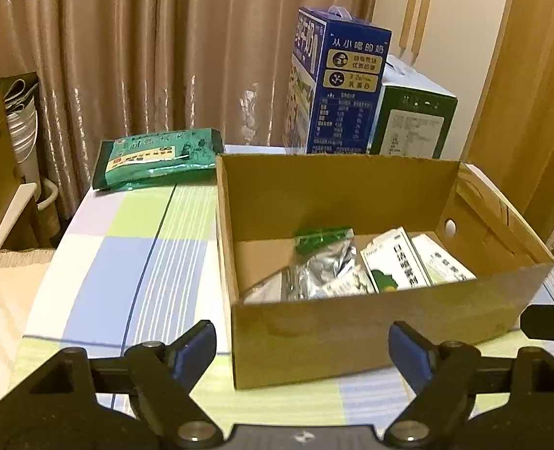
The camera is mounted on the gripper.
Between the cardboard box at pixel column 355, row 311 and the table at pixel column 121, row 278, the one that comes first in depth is the cardboard box.
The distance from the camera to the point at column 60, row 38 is 1129 millimeters.
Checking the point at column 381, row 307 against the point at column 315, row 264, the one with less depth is the point at column 381, row 307.
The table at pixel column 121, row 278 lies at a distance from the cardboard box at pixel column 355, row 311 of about 283 millimeters.
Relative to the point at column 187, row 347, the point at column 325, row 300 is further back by 133 millimeters.
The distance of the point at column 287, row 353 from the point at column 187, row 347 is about 185 millimeters.
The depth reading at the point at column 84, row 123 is 1358 millimeters.
